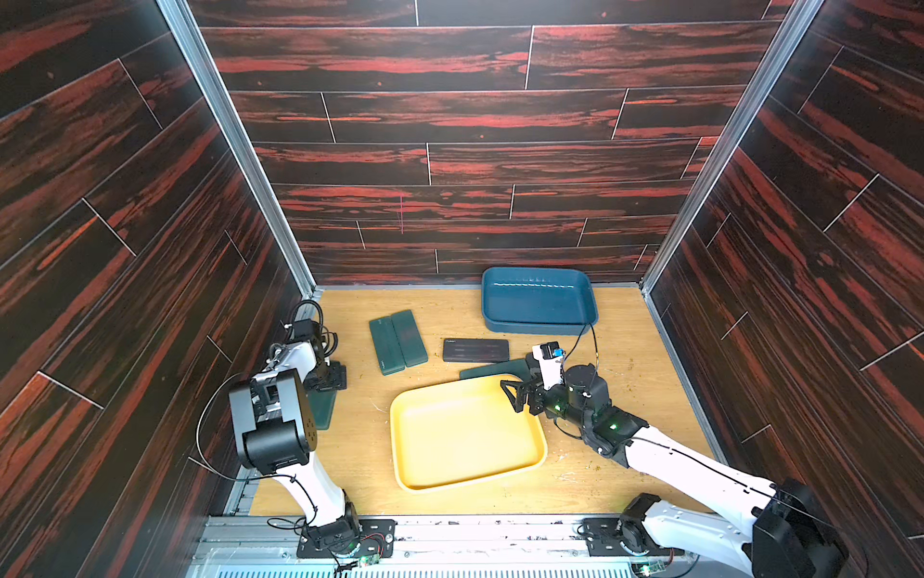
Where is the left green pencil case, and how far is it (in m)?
(388, 348), 1.044 m
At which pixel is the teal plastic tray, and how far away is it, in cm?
(545, 302), 121.2 cm
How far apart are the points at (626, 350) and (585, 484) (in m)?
0.429
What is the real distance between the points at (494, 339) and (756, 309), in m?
0.639
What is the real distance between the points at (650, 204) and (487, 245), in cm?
48.7
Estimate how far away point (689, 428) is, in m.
0.907
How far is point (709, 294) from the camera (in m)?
0.944
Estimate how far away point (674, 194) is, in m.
0.998
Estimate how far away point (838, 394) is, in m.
0.625
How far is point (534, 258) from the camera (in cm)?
115.2
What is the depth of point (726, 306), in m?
0.887
